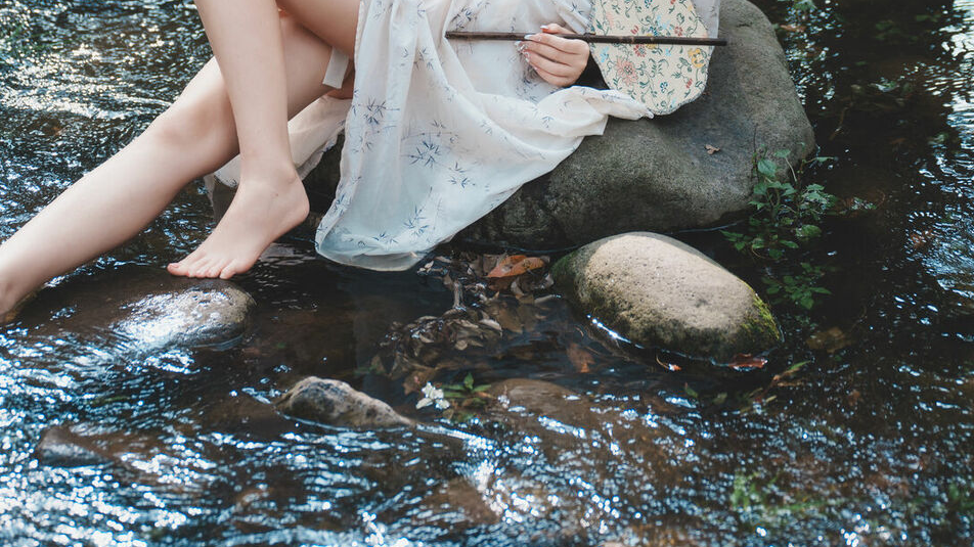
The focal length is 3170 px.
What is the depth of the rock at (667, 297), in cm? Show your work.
Endpoints: (580, 246), (759, 353)
Actual size ≈ 27.1 cm
Apparent size = sqrt((759 - 580)^2 + (353 - 246)^2) = 209 px
Distance from the camera = focal length * actual size / apparent size = 3170 * 27.1 / 209 = 411.0 cm
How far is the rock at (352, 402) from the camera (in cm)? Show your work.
Endpoints: (283, 397), (412, 425)
Actual size ≈ 16.6 cm
Apparent size = sqrt((412 - 283)^2 + (425 - 397)^2) = 132 px
Distance from the camera = focal length * actual size / apparent size = 3170 * 16.6 / 132 = 398.7 cm
